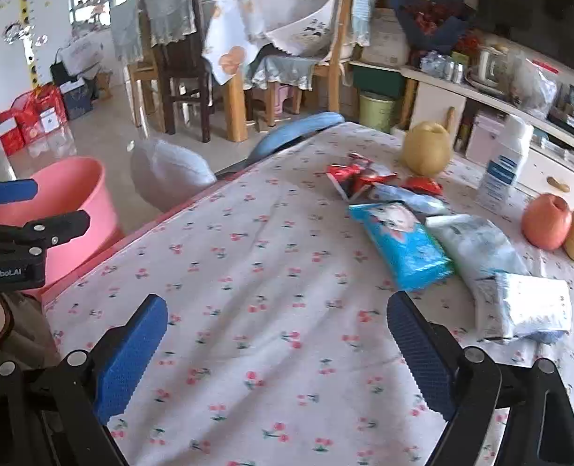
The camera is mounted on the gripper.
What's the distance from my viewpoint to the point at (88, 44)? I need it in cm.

Around 198.2 cm

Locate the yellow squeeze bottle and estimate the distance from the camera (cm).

No yellow squeeze bottle in view, so I can't say.

